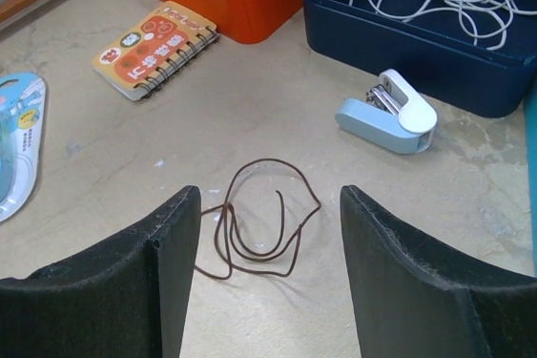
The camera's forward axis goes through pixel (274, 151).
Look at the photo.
What translation, in inches, carries the fingertip point onto the stapler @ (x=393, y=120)? Express it along the camera axes: x right, y up, z forward.
=> (3.3, 1.4, 5.5)
What would the coordinates of the small notebook be in the camera's reference frame (x right, y up, z forward), in inches?
=> (-4.7, 3.4, 15.0)
